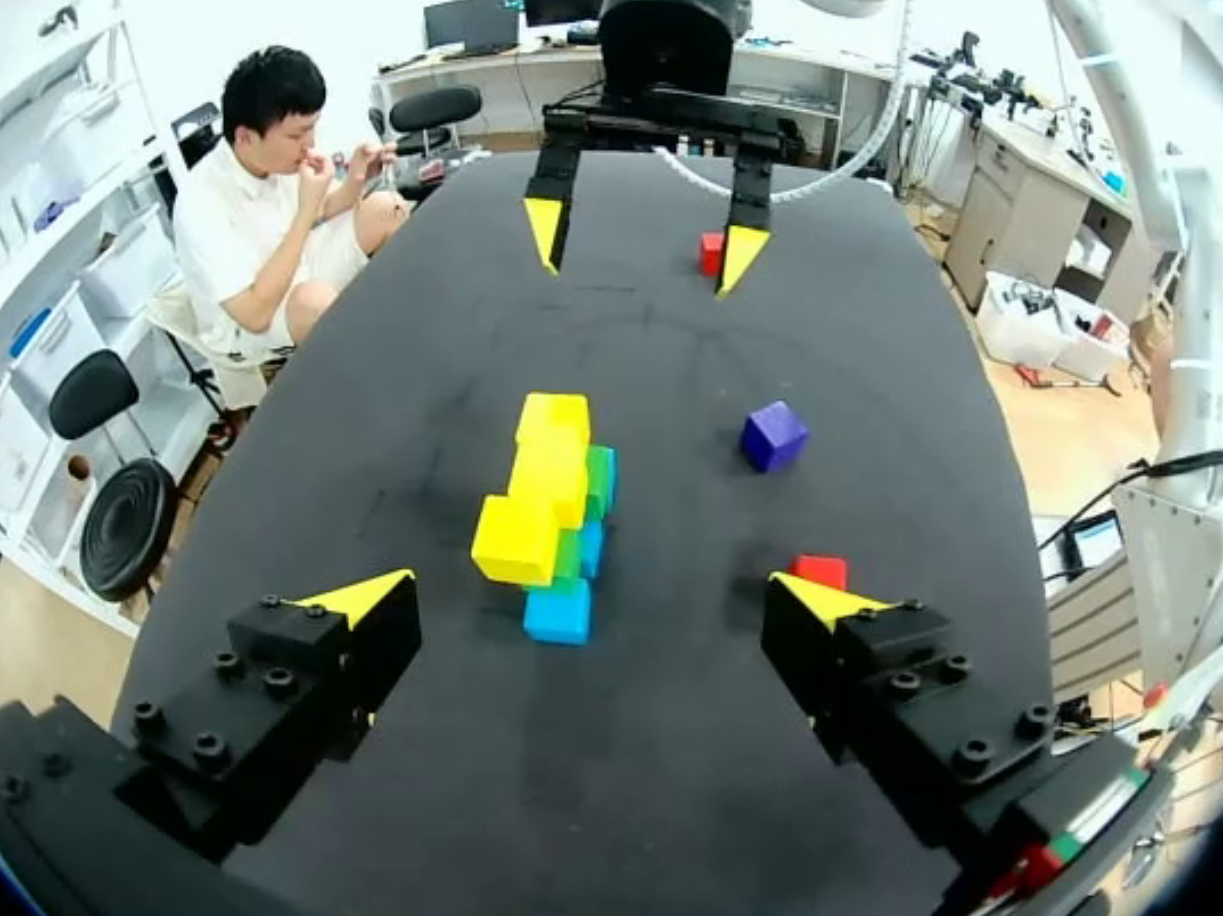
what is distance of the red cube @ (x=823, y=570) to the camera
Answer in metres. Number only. 0.230
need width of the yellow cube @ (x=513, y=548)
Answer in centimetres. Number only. 3.6
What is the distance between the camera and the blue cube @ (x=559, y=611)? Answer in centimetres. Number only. 23.0
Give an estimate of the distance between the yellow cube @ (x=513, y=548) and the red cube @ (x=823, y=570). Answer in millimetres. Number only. 167
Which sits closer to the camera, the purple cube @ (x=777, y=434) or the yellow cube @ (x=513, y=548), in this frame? yellow cube
